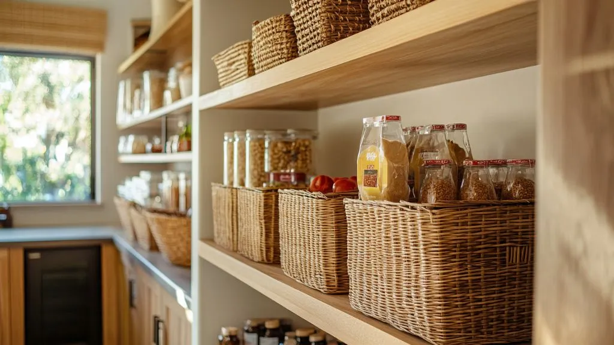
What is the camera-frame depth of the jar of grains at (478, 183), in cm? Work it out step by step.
Edge pixels: (477, 160), (477, 201)
Actual span parallel to the image plane ~ 6.2 cm
Span in pixels = 201 - 160 = 41 px
Focal length ~ 610 px
Depth = focal length * actual span / span in pixels = 610 * 6.2 / 41 = 92.2 cm
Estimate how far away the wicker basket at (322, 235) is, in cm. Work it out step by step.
Edge pixels: (320, 192), (320, 291)
Actual span parallel to the image plane ~ 19.4 cm
Span in pixels = 291 - 192 = 99 px
Depth = focal length * actual span / span in pixels = 610 * 19.4 / 99 = 119.5 cm
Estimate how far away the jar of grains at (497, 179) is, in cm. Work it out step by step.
Edge pixels: (497, 159), (499, 199)
Actual span parallel to the image plane ~ 6.4 cm
Span in pixels = sqrt((499 - 497)**2 + (199 - 159)**2) = 40 px
Depth = focal length * actual span / span in pixels = 610 * 6.4 / 40 = 97.6 cm
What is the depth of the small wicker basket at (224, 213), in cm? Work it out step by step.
Edge pixels: (224, 184), (225, 248)
Actual span parallel to the image plane ~ 18.2 cm
Span in pixels = sqrt((225 - 224)**2 + (248 - 184)**2) = 64 px
Depth = focal length * actual span / span in pixels = 610 * 18.2 / 64 = 173.5 cm
